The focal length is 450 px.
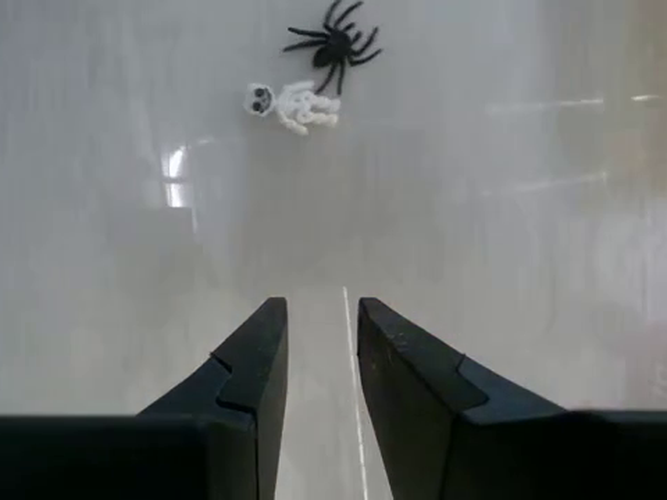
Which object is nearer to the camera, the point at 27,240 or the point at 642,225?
the point at 27,240

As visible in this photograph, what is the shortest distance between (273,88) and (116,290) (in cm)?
9.8

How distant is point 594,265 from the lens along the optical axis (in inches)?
7.95

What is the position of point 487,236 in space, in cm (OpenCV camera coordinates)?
(6.2, -0.5, 19.1)

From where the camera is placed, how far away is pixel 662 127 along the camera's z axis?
0.650ft

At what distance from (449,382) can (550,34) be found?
0.555ft

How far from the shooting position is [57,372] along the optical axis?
0.167 m

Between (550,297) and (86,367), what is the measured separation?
0.194 meters

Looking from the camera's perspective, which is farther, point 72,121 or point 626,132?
point 626,132

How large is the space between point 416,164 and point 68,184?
13.3 centimetres

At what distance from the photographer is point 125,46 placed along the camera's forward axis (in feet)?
0.510

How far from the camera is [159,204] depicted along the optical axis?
0.165 metres

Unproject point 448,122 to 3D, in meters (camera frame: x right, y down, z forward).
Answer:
(0.044, -0.050, 0.181)

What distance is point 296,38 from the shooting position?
16.6 centimetres

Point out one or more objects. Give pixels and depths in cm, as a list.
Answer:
- black spider (332,45): 16.7 cm

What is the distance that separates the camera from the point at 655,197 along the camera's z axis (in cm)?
20.2

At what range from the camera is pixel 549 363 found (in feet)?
0.673

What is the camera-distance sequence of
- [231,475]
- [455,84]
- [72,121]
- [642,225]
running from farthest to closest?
[642,225], [455,84], [72,121], [231,475]
